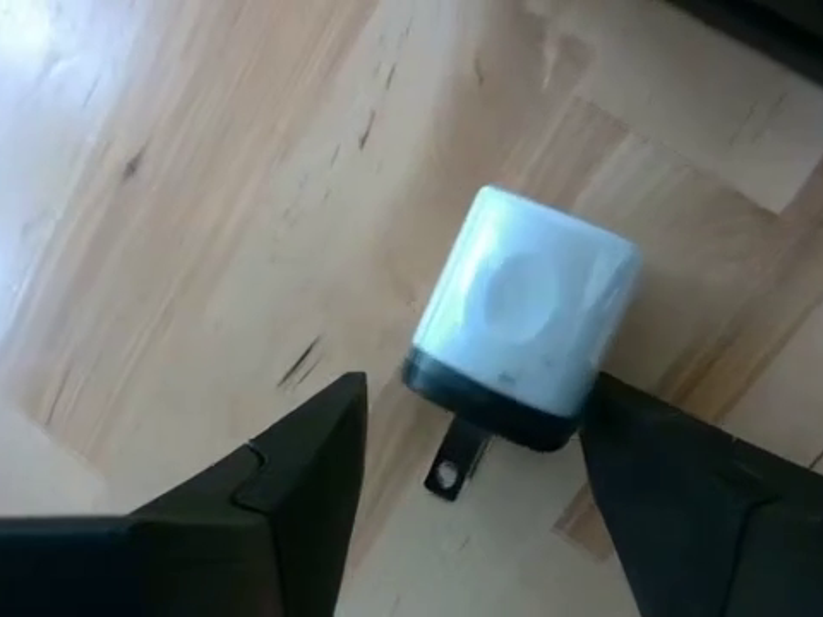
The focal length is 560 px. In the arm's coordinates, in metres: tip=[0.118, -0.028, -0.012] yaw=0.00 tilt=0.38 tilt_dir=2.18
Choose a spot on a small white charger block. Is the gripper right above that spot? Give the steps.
Small white charger block: pixel (534, 288)
Spot straight below the gripper: (485, 399)
Offset right in the picture: about 0.010 m
Offset up in the picture: about 0.023 m
Picture right, in the arm's axes = (cos(yaw), sin(yaw)) = (cos(0.00), sin(0.00)) = (1.000, 0.000)
Picture up, in the arm's axes = (-sin(yaw), cos(yaw)) = (0.000, 1.000)
Move = offset right * picture right + offset up * picture up = 0.010 * (1.000, 0.000) + 0.023 * (0.000, 1.000) = (0.010, 0.023) m
Target = tip + move = (0.118, -0.028) + (0.010, 0.023) = (0.128, -0.005) m
Distance to move = sqrt(0.010^2 + 0.023^2) = 0.025 m
Lined up (within 0.02 m)? 0.025 >= 0.02, so no
